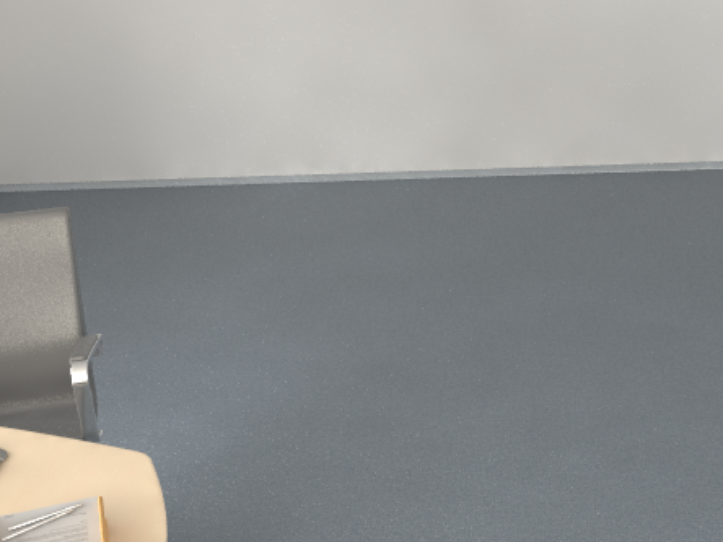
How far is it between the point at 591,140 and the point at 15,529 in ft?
14.7

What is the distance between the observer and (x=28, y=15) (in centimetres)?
722

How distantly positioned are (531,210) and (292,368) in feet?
5.68

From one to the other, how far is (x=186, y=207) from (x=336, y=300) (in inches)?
57.3

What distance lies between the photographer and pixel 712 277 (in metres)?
5.80

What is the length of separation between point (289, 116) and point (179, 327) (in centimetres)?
172

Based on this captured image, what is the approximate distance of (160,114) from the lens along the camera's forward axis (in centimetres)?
733

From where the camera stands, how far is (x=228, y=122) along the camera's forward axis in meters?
7.29

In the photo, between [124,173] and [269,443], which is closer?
[269,443]

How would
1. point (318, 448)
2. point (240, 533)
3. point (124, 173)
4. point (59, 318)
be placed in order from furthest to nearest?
1. point (124, 173)
2. point (318, 448)
3. point (240, 533)
4. point (59, 318)

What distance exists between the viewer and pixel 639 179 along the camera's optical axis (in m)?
6.92

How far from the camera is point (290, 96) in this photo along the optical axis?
283 inches

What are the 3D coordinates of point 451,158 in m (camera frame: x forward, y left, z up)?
(7.18, -0.45, 0.56)

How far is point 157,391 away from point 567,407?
150 cm

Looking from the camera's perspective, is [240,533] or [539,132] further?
[539,132]

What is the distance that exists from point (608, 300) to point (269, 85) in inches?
90.5

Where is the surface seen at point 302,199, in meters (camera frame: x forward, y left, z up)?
(7.09, 0.28, 0.35)

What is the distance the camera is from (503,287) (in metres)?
5.92

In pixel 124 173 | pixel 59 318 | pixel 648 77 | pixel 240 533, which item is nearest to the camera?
pixel 59 318

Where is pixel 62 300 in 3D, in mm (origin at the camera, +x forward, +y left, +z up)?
(4164, 825, -78)

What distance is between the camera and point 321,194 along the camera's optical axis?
23.4ft

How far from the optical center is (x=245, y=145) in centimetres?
732

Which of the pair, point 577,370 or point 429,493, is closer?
point 429,493
